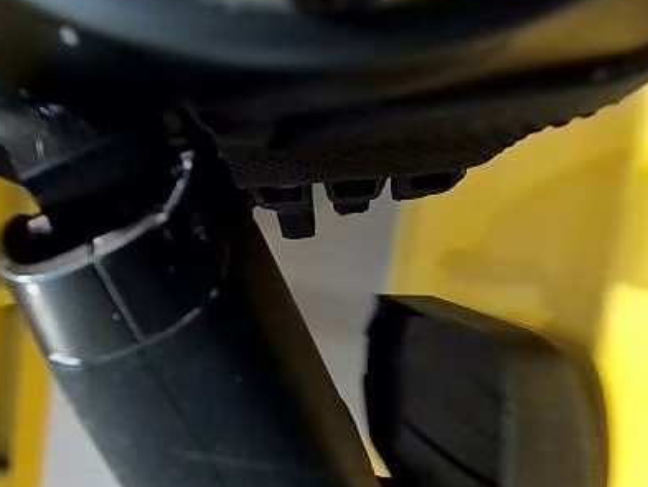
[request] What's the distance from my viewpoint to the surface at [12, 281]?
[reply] 5.8 cm
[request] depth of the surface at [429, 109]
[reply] 6.6 cm
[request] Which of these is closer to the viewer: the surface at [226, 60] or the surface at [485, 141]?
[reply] the surface at [226, 60]
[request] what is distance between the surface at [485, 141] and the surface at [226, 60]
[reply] 4.4 cm
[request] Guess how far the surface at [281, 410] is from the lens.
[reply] 6.7 cm
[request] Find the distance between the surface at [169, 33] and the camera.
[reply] 5.0 cm
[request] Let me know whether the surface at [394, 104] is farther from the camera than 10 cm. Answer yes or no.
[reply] no
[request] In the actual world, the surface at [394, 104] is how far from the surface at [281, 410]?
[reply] 4.2 cm
